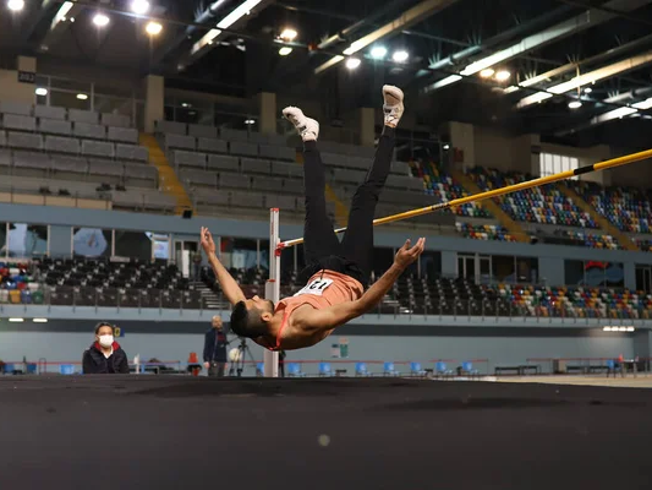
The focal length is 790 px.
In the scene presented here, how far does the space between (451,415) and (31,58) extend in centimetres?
2673

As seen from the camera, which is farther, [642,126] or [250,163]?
[642,126]

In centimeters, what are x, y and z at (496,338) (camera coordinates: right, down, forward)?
(569, 313, 2643)

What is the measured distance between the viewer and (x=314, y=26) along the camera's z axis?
2506 centimetres

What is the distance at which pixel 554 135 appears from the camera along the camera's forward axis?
3703 centimetres

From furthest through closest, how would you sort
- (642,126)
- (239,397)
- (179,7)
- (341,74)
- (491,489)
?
1. (642,126)
2. (341,74)
3. (179,7)
4. (239,397)
5. (491,489)

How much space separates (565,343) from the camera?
2810cm

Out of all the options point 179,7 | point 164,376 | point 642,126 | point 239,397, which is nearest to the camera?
point 239,397

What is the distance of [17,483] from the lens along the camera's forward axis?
166cm

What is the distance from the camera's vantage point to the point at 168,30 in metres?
25.6

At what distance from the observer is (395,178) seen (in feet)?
98.8

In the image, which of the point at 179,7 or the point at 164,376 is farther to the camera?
the point at 179,7

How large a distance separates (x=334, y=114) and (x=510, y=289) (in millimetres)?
9307

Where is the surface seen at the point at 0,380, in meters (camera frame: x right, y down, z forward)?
(-2.20, 0.91, 5.39)

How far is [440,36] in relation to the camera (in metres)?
25.9

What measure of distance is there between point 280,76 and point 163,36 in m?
4.70

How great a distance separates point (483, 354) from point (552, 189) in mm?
12223

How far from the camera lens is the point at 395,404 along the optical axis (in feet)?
10.9

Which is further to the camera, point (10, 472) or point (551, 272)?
point (551, 272)

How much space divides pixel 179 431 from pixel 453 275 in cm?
2510

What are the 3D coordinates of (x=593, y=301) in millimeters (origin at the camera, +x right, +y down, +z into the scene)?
(9553, 2029, 28116)

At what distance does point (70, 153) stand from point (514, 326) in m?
15.2

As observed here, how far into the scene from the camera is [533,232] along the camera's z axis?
101 ft
